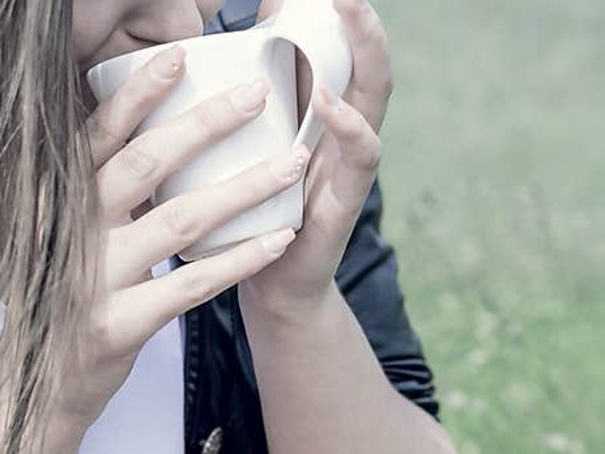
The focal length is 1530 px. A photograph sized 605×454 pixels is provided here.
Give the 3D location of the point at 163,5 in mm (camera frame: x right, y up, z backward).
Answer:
(-144, 230, -1586)

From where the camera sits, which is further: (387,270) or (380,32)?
(387,270)

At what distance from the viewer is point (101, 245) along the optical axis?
1.45 metres

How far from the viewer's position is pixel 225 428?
1.85 meters

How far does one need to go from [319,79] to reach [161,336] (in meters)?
0.48

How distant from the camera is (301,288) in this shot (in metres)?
1.65

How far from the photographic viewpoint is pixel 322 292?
1.66 m

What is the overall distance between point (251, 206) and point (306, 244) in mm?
170

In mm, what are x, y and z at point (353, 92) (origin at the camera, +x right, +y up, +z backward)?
(53, 139, -1582)

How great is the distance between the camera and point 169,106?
1483mm

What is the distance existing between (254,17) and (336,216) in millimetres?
517

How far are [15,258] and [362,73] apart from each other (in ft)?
1.30

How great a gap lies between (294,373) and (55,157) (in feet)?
1.37

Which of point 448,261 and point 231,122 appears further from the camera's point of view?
point 448,261

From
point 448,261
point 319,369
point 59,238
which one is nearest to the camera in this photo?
point 59,238

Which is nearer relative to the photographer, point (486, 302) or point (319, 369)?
point (319, 369)

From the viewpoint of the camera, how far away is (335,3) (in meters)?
1.49

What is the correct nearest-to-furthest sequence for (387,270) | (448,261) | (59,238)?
(59,238) → (387,270) → (448,261)

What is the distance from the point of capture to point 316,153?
1617 millimetres

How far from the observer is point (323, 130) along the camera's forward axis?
1553 millimetres

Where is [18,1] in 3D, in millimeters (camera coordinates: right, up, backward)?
(-280, 222, -1496)

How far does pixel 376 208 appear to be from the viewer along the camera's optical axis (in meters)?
2.06

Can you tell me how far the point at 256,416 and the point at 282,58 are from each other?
1.76 ft
